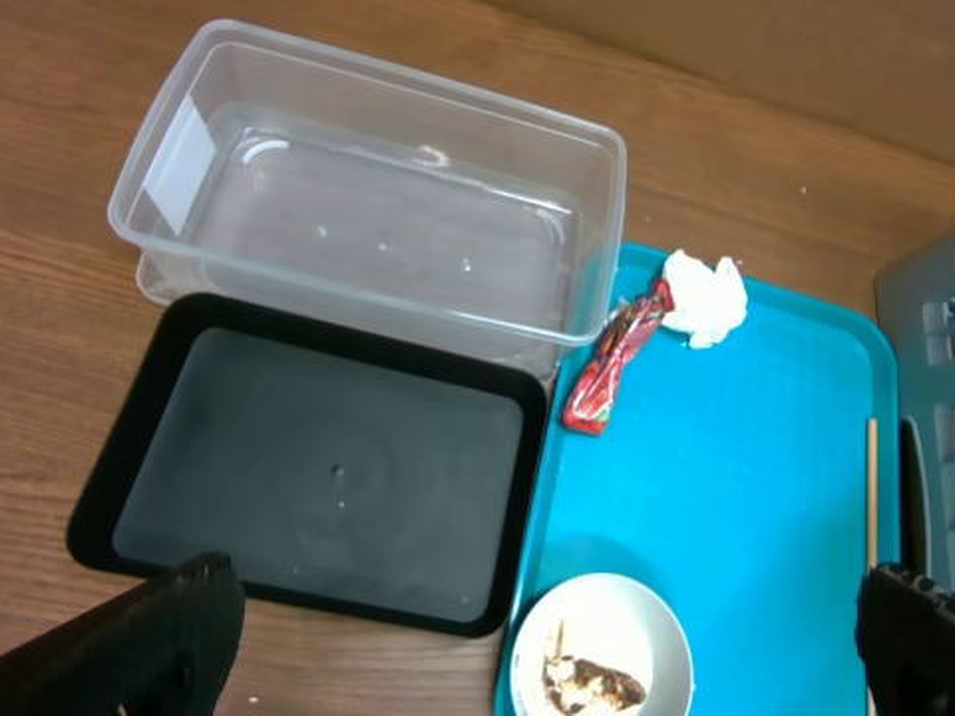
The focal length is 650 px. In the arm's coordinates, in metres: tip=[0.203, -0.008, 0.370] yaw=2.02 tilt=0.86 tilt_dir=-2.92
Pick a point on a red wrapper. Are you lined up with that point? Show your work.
Red wrapper: at (593, 398)
Spot straight below the gripper: (408, 608)
Error right in the image ≈ 0.126 m
Error up in the image ≈ 0.153 m
Image right, in the arm's axes = (cos(yaw), sin(yaw)) = (cos(2.02), sin(2.02)) = (-0.434, 0.901)
Image up, in the arm's axes = (-sin(yaw), cos(yaw)) = (-0.901, -0.434)
Move = error right · image right + error up · image up = 0.126 · (-0.434, 0.901) + 0.153 · (-0.901, -0.434) = (-0.193, 0.047) m
Goal = tip + move = (0.203, -0.008) + (-0.193, 0.047) = (0.010, 0.039) m
Length of the move = √((-0.193)² + 0.047²) = 0.199 m
Lined up (within 0.02 m)? 0.199 ≥ 0.02, so no
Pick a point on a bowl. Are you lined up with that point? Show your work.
Bowl: at (623, 633)
Spot straight below the gripper: (408, 608)
Error right in the image ≈ 0.146 m
Error up in the image ≈ -0.015 m
Image right, in the arm's axes = (cos(yaw), sin(yaw)) = (cos(2.02), sin(2.02)) = (-0.434, 0.901)
Image up, in the arm's axes = (-sin(yaw), cos(yaw)) = (-0.901, -0.434)
Move = error right · image right + error up · image up = 0.146 · (-0.434, 0.901) + (-0.015) · (-0.901, -0.434) = (-0.050, 0.138) m
Goal = tip + move = (0.203, -0.008) + (-0.050, 0.138) = (0.153, 0.130) m
Length of the move = √((-0.050)² + 0.138²) = 0.147 m
Lined up (within 0.02 m)? 0.147 ≥ 0.02, so no
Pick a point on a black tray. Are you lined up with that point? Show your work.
Black tray: at (323, 448)
Spot straight below the gripper: (408, 608)
Error right in the image ≈ -0.068 m
Error up in the image ≈ 0.105 m
Image right, in the arm's axes = (cos(yaw), sin(yaw)) = (cos(2.02), sin(2.02)) = (-0.434, 0.901)
Image up, in the arm's axes = (-sin(yaw), cos(yaw)) = (-0.901, -0.434)
Move = error right · image right + error up · image up = -0.068 · (-0.434, 0.901) + 0.105 · (-0.901, -0.434) = (-0.065, -0.107) m
Goal = tip + move = (0.203, -0.008) + (-0.065, -0.107) = (0.138, -0.115) m
Length of the move = √((-0.065)² + (-0.107)²) = 0.125 m
Lined up (within 0.02 m)? 0.125 ≥ 0.02, so no
